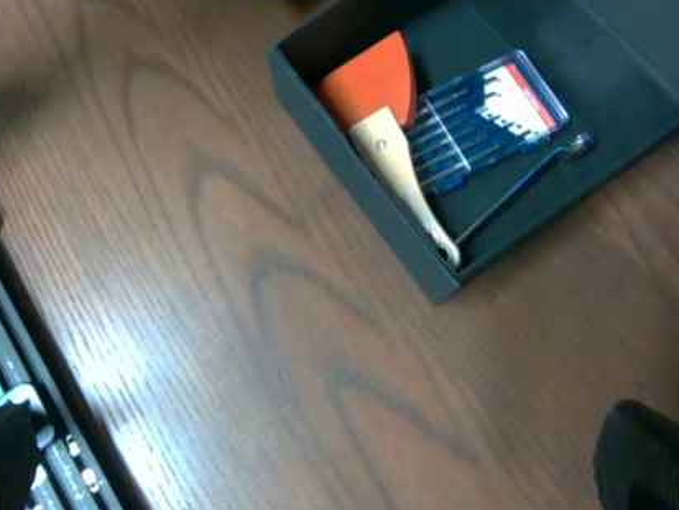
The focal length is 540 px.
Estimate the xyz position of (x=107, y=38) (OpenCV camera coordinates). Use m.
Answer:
(-0.199, -0.186, 0.438)

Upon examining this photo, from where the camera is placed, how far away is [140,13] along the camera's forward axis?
44.4 cm

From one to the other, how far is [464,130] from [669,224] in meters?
0.163

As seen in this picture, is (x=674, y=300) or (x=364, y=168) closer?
(x=364, y=168)

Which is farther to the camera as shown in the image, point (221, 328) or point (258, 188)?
point (258, 188)

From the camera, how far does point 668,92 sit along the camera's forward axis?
347mm

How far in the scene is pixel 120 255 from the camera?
15.47 inches

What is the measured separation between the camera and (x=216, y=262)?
0.394m

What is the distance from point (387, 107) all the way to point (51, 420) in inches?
12.48

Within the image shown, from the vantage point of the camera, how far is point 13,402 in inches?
13.40

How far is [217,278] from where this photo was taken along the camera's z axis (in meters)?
0.391

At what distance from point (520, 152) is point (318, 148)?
0.150 m

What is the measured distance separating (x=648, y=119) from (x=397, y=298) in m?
0.202

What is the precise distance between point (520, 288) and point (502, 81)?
0.160m

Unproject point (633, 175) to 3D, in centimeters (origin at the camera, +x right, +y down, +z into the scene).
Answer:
(21.9, -6.0, 42.0)

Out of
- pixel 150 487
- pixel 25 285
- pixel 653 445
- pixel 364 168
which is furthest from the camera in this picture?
pixel 25 285

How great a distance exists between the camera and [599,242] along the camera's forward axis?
0.406 meters

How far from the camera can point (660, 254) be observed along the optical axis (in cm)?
40.6

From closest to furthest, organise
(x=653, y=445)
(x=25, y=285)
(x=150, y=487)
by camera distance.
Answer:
(x=653, y=445) < (x=150, y=487) < (x=25, y=285)

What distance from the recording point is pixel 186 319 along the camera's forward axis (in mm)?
383

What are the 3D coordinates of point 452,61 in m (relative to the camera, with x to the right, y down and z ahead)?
(0.089, -0.154, 0.434)

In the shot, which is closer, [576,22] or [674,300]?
[576,22]

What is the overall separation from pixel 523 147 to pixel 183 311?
0.279 metres
